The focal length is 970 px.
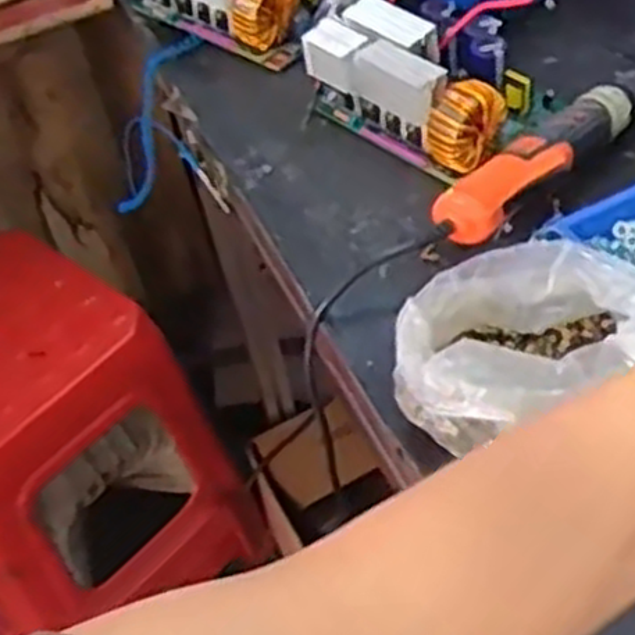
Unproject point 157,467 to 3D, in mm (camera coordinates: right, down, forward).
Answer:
(-195, 184, 1191)

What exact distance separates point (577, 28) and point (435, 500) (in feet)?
2.28

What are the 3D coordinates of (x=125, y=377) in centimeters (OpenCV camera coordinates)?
(-20.8, 6.6, 106.7)

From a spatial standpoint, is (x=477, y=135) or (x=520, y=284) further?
(x=477, y=135)

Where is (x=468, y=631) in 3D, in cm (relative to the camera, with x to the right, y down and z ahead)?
(4.3, 8.9, 27.0)

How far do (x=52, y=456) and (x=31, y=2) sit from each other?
19.65 inches

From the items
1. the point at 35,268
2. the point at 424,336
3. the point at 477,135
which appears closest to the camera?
the point at 424,336

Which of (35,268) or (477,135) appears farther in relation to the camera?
(35,268)

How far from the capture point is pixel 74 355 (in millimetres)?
1083

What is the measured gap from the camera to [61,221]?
1410mm

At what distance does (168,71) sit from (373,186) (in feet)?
0.94

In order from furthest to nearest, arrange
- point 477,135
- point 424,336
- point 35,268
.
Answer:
point 35,268, point 477,135, point 424,336

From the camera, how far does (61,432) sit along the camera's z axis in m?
1.04

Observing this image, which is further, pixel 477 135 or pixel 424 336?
pixel 477 135

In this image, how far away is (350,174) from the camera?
31.65 inches

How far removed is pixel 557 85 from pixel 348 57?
18.0 centimetres

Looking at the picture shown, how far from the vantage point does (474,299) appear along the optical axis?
1.922 ft

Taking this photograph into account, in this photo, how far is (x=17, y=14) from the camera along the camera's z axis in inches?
43.19

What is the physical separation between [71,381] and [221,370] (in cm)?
54.1

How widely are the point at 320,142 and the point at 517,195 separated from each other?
0.655 feet

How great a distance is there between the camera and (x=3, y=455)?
1.01 meters

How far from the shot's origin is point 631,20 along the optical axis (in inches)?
35.14

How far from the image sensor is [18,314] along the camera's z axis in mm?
1100
